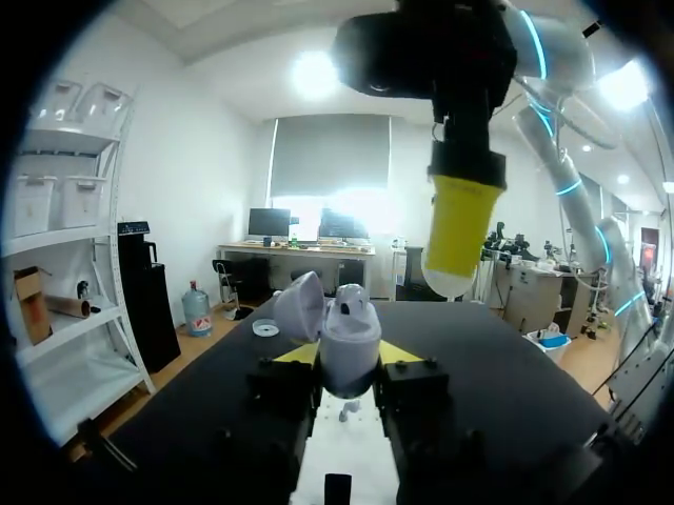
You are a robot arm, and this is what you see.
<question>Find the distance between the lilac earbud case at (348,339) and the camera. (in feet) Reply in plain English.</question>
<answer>The depth of the lilac earbud case at (348,339) is 0.3ft.</answer>
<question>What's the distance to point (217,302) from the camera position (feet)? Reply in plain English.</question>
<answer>Point (217,302) is at a depth of 7.3ft.</answer>
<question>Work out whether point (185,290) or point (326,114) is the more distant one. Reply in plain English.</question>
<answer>Of point (185,290) and point (326,114), the camera is farther from point (326,114).</answer>
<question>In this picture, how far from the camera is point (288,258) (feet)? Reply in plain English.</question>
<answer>The depth of point (288,258) is 8.2ft.</answer>
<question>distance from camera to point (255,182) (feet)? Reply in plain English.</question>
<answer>From the lens, point (255,182) is about 9.0ft away.</answer>
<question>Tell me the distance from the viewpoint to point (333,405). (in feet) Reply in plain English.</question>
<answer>Point (333,405) sits 0.8ft from the camera.</answer>
